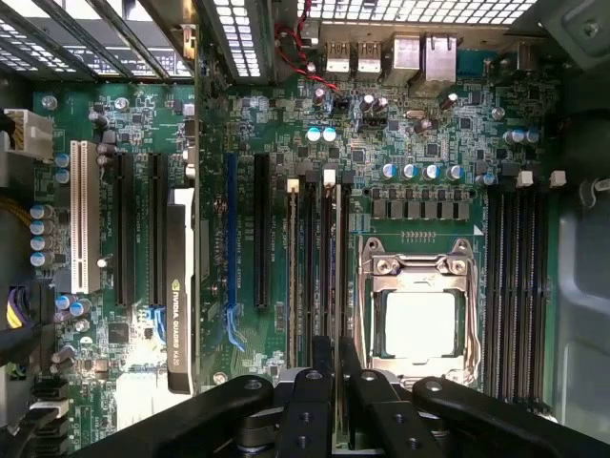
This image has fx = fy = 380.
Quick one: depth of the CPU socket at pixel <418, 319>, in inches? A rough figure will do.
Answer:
9 in
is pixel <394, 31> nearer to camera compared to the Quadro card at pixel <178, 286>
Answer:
no
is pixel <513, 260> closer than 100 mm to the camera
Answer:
no
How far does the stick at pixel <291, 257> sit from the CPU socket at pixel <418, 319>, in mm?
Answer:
86 mm
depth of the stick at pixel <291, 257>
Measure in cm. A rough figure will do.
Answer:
21 cm
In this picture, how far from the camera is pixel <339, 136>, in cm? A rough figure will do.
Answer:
23 cm
